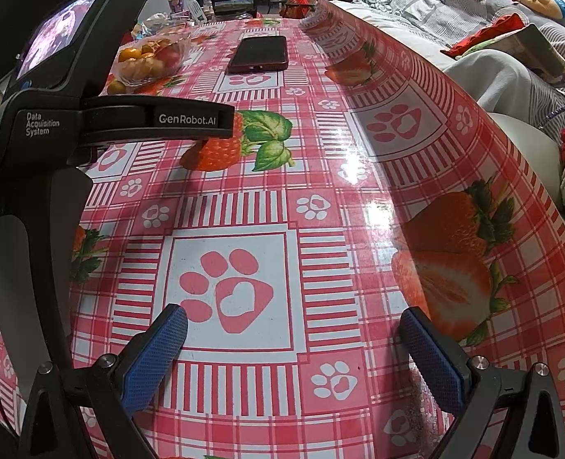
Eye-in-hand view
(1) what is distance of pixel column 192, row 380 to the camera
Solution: 0.092 meters.
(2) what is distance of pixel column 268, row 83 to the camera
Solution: 0.240 meters.
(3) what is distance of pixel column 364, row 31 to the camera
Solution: 0.234 meters.
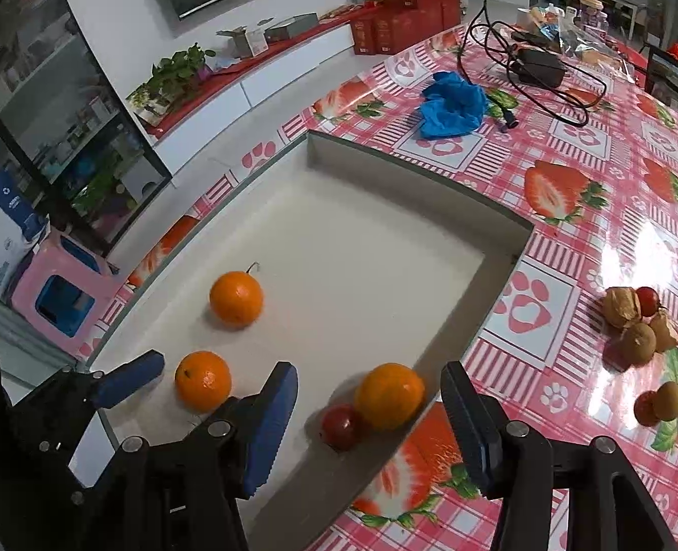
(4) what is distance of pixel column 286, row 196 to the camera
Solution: 0.264 meters.
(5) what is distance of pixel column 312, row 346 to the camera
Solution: 0.188 meters.
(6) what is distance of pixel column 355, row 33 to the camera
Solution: 1.630 meters.
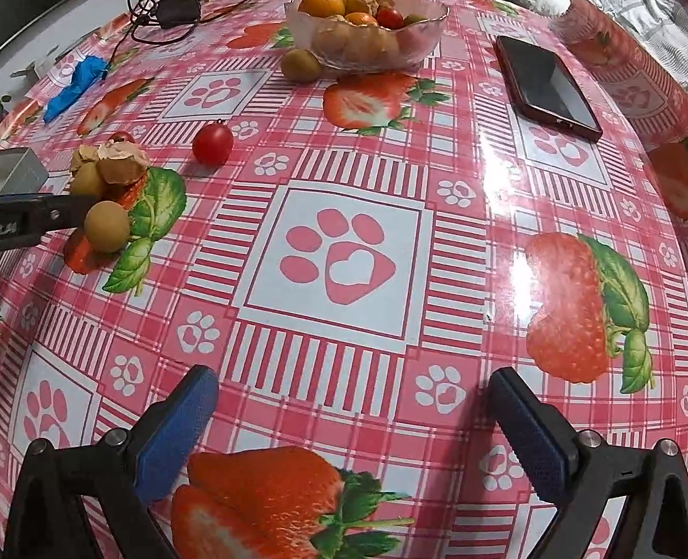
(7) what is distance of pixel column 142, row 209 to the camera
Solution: 0.149 meters.
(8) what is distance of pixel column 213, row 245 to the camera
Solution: 0.137 meters.
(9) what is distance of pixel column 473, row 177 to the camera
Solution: 0.152 meters.
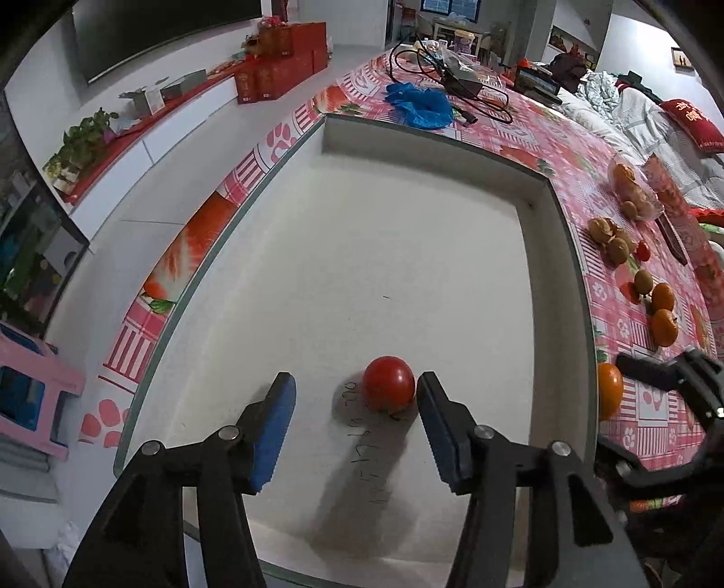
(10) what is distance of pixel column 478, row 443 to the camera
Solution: 0.070 meters.
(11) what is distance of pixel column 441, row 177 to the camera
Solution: 0.209 meters.
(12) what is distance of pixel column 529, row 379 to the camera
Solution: 0.130 meters.
